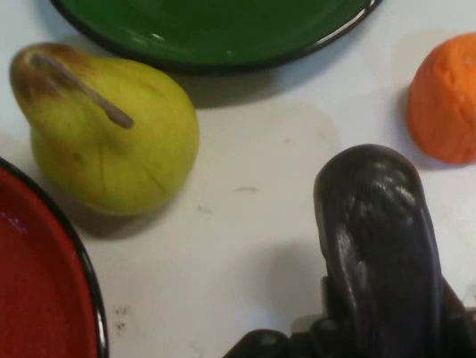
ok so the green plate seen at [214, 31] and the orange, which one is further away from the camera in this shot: the green plate
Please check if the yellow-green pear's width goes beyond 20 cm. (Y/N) N
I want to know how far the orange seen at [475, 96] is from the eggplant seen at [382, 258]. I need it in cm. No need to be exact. 13 cm
